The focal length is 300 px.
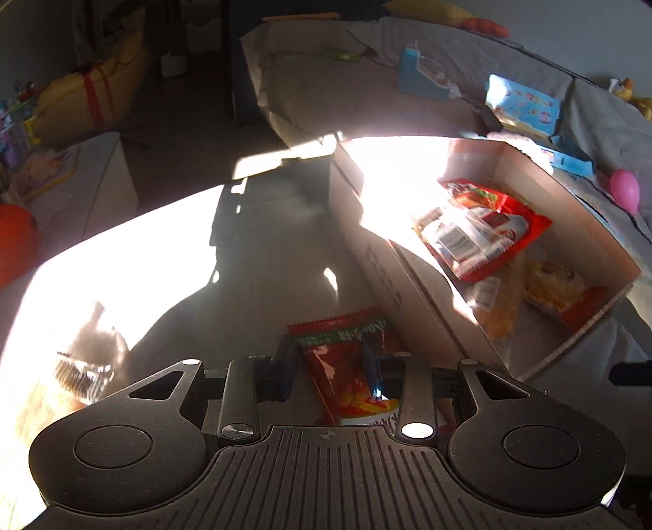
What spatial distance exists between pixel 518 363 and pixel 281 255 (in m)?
0.187

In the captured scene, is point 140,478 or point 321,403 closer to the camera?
point 140,478

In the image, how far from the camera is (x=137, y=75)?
1.169 meters

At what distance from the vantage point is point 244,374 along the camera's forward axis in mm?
88

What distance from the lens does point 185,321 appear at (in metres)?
0.181

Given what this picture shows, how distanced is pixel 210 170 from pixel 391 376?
142.6 centimetres

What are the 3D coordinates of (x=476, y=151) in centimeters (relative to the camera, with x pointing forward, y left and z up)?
(26.3, -15.0, 11.8)

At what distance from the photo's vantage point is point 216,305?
0.192 meters

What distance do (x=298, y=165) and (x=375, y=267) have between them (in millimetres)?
177

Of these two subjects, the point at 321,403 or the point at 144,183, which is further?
the point at 144,183

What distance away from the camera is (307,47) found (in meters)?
1.229

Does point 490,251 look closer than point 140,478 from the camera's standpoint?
No

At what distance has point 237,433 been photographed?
6.2 centimetres

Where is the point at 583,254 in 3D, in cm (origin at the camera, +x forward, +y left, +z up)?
(20.8, -23.8, 1.4)

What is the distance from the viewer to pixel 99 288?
191 millimetres

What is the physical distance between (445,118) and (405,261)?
2.424 feet

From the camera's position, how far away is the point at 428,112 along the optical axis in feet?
2.390
